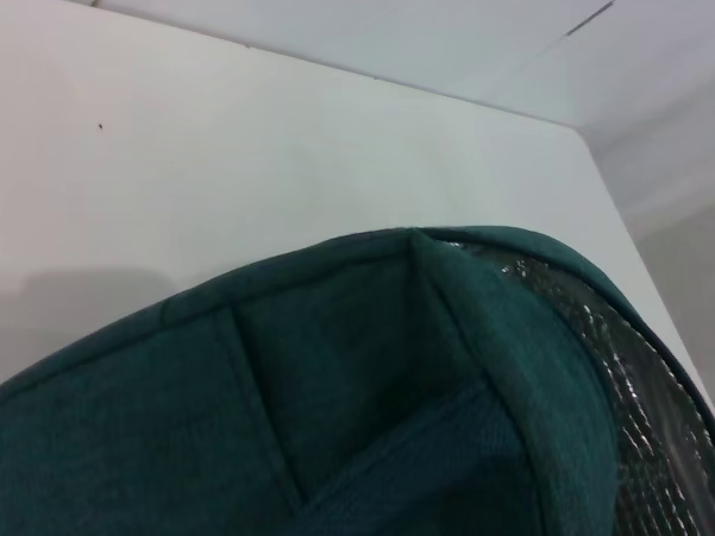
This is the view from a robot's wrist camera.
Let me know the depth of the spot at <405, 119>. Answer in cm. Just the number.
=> 58.2
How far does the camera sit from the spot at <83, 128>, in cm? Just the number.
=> 35.8
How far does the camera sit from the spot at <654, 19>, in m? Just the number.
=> 0.616
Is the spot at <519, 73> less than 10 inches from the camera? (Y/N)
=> N
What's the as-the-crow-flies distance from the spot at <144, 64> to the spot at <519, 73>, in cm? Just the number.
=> 35.3
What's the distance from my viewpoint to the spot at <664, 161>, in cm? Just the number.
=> 103.8
